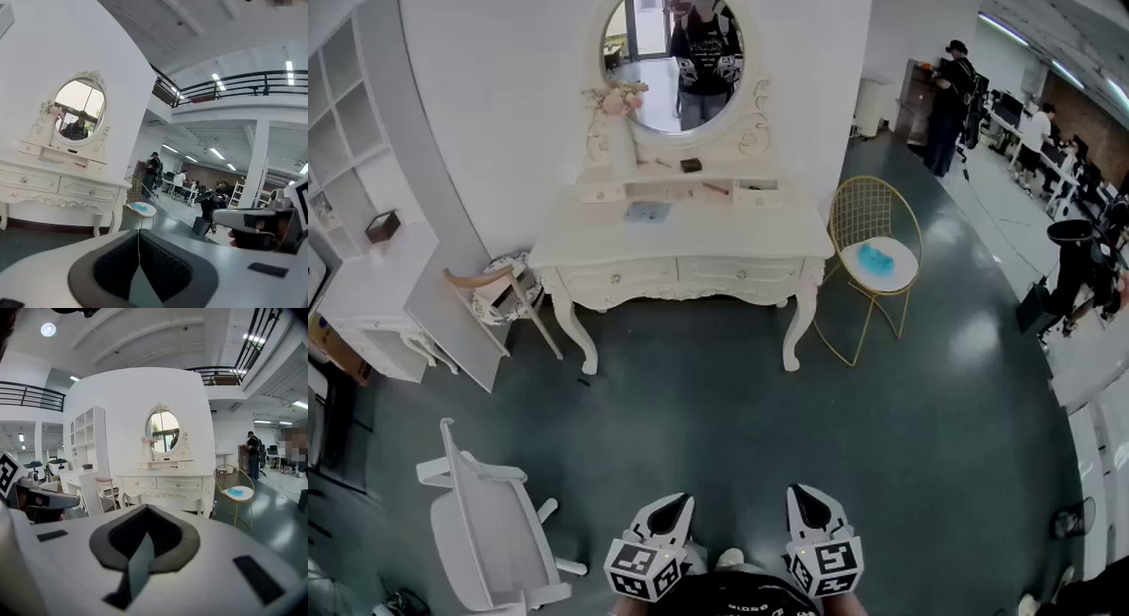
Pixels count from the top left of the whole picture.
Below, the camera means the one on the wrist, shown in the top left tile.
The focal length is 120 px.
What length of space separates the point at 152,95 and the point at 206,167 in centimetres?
443.8

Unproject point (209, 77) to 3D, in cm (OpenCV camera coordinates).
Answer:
(174.3, -240.9, 351.2)

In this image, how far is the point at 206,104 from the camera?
293.2 centimetres

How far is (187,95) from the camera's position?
389.4 cm

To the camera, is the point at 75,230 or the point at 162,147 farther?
the point at 162,147

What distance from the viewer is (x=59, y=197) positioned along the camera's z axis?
56.2cm

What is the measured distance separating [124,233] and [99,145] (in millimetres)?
1094

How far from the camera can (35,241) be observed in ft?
1.94

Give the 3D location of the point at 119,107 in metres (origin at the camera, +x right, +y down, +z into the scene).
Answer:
(-0.326, -0.465, 1.164)

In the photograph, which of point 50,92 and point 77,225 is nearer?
point 50,92

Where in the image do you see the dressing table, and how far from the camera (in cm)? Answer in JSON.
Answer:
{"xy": [54, 183], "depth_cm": 54.7}

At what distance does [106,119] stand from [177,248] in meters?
1.18

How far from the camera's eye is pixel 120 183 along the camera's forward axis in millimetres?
807

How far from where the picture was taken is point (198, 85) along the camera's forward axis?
134.90 inches

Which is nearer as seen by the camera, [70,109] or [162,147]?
[70,109]

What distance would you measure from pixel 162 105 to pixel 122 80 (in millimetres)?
2604

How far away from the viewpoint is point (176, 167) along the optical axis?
5.95 m

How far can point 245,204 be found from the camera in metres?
1.76
